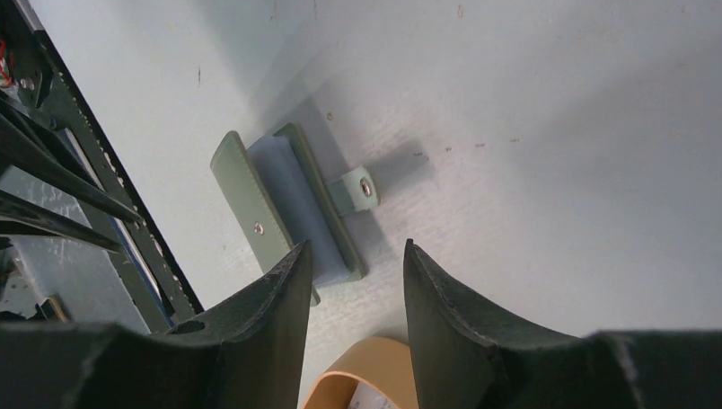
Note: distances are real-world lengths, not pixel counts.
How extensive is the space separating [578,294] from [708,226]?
2.12 inches

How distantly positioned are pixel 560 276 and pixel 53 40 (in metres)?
0.483

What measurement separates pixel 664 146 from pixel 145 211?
40.3 centimetres

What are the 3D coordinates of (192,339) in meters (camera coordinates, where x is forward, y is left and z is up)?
(0.062, 0.027, -0.022)

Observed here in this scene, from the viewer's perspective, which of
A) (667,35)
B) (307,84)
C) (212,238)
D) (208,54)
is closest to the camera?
(667,35)

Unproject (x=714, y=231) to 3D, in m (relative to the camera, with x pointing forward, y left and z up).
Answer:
(0.137, -0.127, -0.010)

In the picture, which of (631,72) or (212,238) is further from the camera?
(212,238)

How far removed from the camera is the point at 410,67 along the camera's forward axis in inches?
7.17

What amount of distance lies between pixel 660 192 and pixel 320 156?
163 mm

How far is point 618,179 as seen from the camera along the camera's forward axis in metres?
0.149

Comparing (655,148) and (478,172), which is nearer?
(655,148)

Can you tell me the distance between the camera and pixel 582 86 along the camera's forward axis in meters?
0.146

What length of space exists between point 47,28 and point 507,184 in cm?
45.5

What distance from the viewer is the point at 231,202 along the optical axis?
9.74 inches

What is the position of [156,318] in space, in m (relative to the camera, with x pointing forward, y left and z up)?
(0.430, 0.229, -0.128)

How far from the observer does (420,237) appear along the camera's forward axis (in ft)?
0.681

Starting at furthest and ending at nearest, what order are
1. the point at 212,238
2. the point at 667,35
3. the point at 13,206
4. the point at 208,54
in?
1. the point at 212,238
2. the point at 208,54
3. the point at 13,206
4. the point at 667,35

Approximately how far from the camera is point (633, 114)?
140 millimetres

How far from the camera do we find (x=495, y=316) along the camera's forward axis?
3.18 inches

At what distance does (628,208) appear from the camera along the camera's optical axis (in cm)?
15.0

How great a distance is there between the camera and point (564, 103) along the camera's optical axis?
0.151 metres

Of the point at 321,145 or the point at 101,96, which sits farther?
the point at 101,96
